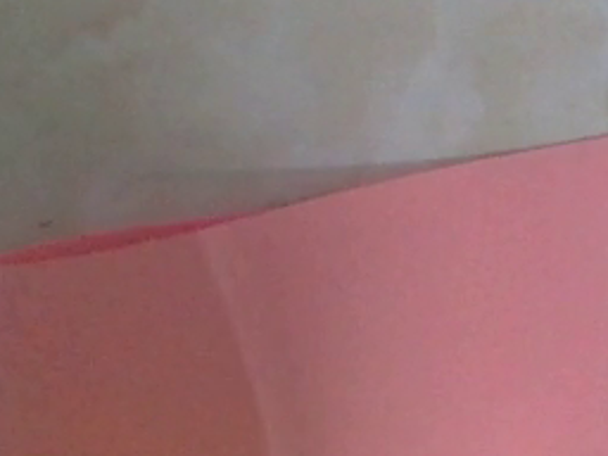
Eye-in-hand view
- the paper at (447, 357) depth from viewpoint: 10.5 cm
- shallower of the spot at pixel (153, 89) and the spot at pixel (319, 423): the spot at pixel (153, 89)
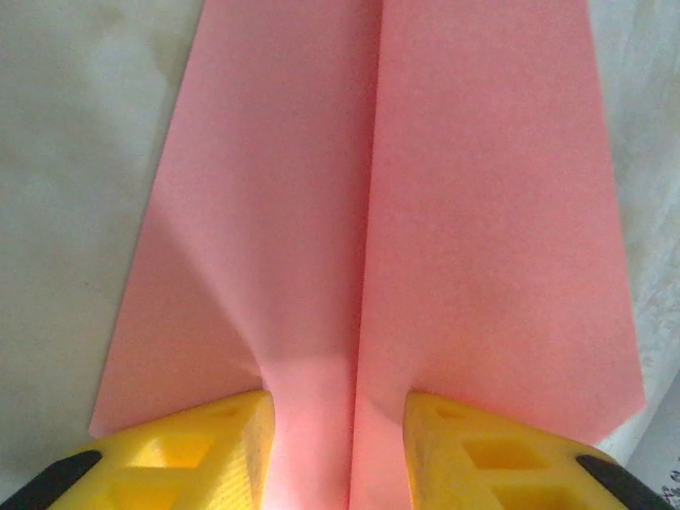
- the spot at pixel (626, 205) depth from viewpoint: 18.4 cm
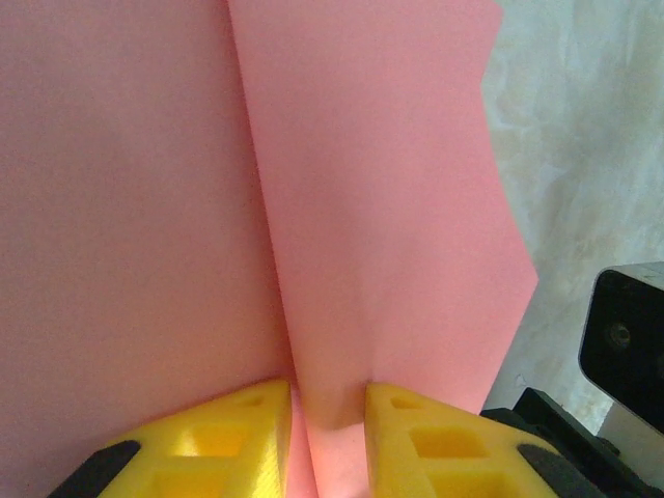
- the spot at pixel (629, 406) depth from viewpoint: 13.0 cm
